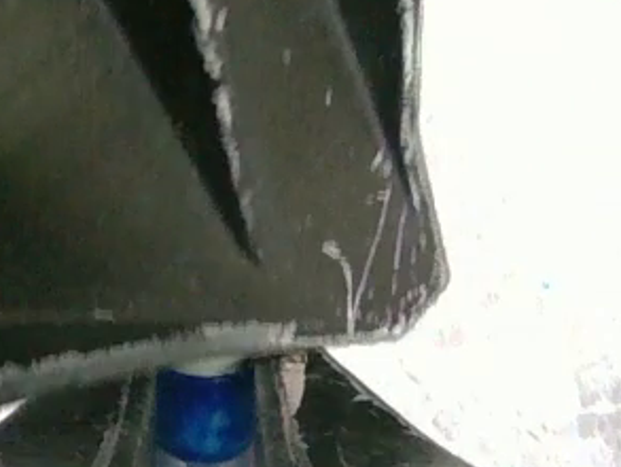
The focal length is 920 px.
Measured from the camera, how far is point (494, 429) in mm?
357

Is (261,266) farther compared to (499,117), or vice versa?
(499,117)

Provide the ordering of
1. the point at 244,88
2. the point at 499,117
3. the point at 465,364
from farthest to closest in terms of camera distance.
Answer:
the point at 465,364
the point at 499,117
the point at 244,88

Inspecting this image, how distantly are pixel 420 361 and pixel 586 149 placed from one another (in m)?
0.097

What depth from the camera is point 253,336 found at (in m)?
0.094

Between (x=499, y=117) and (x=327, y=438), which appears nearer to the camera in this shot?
(x=327, y=438)

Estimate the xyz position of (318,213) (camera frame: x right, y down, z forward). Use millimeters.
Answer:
(1, -2, 95)

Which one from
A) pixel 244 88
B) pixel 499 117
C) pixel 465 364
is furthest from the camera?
pixel 465 364

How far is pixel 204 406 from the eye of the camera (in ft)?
0.342

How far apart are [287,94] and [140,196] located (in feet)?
0.055

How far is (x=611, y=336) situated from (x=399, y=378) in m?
0.077

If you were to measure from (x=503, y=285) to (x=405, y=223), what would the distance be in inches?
9.30

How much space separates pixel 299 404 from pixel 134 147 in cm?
3.2

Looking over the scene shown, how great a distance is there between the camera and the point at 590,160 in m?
0.318

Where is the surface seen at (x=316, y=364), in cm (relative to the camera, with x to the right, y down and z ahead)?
(0.0, 1.4, 10.3)

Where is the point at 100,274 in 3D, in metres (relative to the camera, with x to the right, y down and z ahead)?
(-0.018, 0.004, 0.078)

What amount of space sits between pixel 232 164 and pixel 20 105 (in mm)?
21

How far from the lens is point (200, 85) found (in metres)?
0.076

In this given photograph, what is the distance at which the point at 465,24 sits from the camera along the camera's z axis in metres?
0.305

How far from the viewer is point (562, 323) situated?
340mm

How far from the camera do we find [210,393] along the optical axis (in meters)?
0.105

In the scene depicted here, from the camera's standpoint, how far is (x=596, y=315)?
337 millimetres
